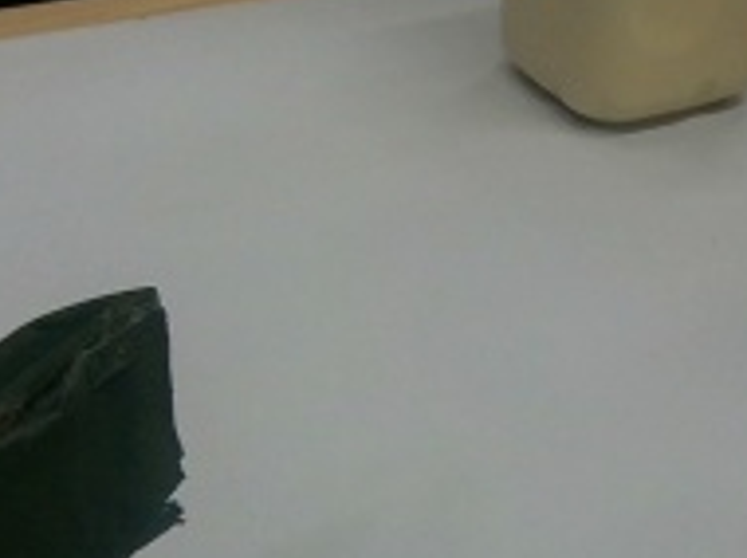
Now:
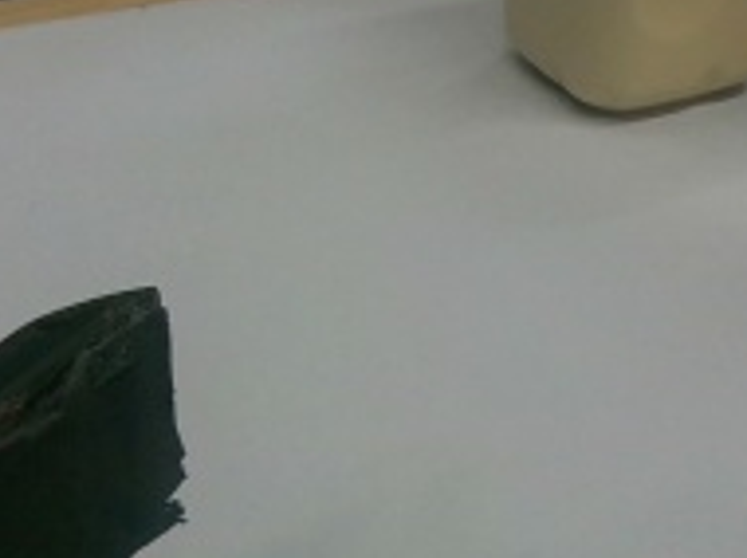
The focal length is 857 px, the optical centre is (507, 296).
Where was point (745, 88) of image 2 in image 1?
[739, 100]
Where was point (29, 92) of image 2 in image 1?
[29, 103]
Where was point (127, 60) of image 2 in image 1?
[126, 72]
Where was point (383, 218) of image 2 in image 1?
[381, 229]
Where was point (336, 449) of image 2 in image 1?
[334, 460]
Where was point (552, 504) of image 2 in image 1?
[549, 514]
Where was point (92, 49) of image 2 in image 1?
[91, 60]
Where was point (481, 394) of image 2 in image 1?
[479, 405]
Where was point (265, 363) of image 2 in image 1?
[264, 374]
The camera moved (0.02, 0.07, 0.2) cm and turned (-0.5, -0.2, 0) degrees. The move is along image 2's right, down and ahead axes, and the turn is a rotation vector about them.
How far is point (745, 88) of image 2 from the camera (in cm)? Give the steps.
Same point in image 1: (739, 100)
Lens distortion: small
Without the rotation = (739, 100) rotated by (0.5, 0.2, 0) degrees = (743, 92)
Parallax in y = 92 - 88 = 4 px, too small to triangulate
Depth ~ 33.0 cm
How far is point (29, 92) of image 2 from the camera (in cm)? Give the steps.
Same point in image 1: (29, 103)
Lens distortion: small
Without the rotation = (29, 103) rotated by (0.5, 0.2, 0) degrees = (32, 96)
Parallax in y = 96 - 92 = 4 px, too small to triangulate
Depth ~ 31.6 cm
